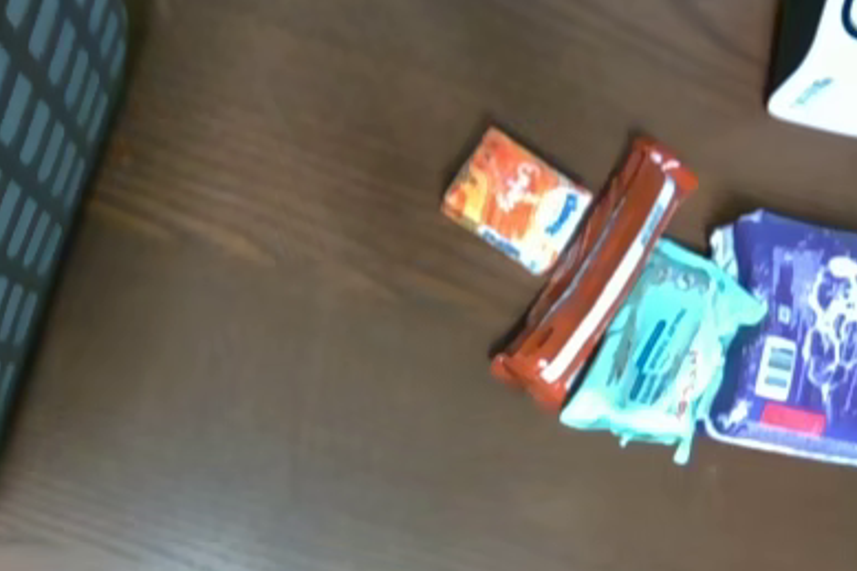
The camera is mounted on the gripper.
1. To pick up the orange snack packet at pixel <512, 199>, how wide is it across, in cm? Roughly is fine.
Around 7cm.
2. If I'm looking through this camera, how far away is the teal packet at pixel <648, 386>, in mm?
Around 410mm.
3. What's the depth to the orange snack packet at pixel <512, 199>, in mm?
Around 414mm.
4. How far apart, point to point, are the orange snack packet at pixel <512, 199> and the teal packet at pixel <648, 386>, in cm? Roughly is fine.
Around 13cm.
